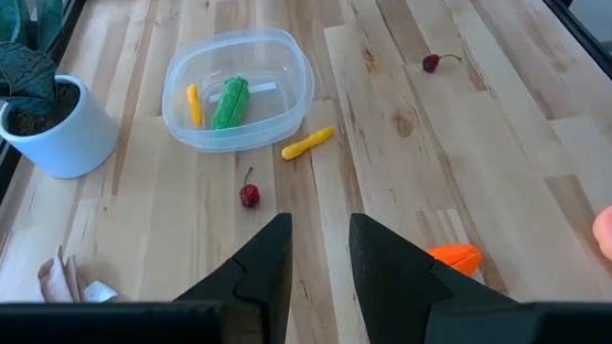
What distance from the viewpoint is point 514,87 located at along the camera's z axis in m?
0.433

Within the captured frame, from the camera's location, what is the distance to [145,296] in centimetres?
33.0

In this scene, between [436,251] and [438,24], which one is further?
[438,24]

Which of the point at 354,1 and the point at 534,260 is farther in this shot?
the point at 354,1

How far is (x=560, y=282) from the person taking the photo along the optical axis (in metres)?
0.309

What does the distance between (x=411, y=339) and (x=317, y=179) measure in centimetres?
32.0

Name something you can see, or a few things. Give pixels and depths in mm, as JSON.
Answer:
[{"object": "green pod", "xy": [232, 100], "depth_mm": 432}, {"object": "yellow strip", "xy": [194, 104], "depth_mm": 447}]

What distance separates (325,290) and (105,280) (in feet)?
0.705

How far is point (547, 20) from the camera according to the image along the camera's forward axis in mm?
496

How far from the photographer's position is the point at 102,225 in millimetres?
375

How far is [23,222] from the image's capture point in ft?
1.260

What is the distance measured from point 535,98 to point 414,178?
0.611ft

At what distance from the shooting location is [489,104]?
0.423 metres

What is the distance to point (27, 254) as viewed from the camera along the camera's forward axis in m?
0.363

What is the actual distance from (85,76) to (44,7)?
21.0 centimetres

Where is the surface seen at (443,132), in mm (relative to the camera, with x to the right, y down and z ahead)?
(155, -44, 406)

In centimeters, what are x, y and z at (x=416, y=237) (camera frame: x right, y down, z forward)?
(10.4, 6.2, 34.2)
